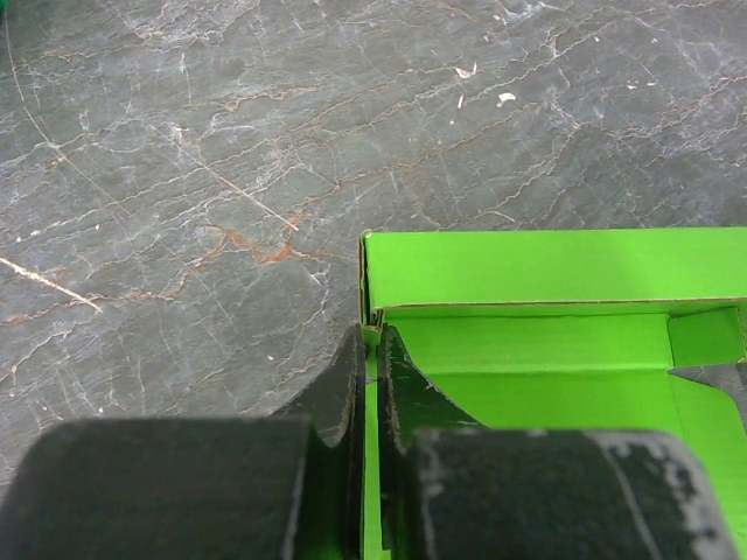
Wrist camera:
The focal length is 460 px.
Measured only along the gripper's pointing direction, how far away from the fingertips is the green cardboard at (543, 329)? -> 20mm
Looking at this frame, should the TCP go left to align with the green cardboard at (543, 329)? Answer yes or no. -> no
